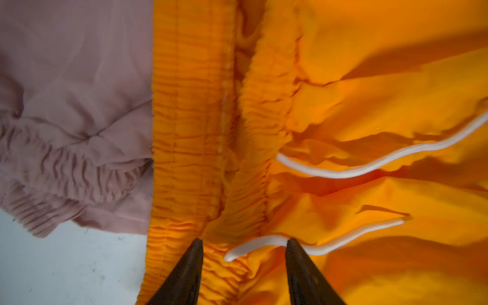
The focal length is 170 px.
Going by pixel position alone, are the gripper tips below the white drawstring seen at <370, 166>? yes
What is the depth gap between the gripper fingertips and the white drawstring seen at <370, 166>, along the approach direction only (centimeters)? 4.1
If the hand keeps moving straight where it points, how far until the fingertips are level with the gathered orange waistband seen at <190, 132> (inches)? 1.4
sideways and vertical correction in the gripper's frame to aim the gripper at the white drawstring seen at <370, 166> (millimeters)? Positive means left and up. -92, 22
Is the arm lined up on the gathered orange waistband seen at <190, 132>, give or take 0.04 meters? no
